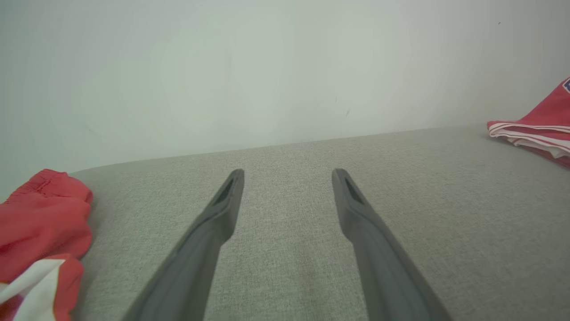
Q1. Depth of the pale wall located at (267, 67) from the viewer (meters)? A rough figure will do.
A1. 0.45 m

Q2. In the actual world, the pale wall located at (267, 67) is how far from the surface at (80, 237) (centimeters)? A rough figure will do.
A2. 41 cm

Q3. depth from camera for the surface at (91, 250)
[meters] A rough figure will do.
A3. 0.19 m

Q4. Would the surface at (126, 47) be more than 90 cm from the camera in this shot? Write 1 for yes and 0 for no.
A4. 0

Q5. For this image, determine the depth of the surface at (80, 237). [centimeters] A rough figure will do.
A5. 19 cm

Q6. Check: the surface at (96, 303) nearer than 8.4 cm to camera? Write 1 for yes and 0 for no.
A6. 0

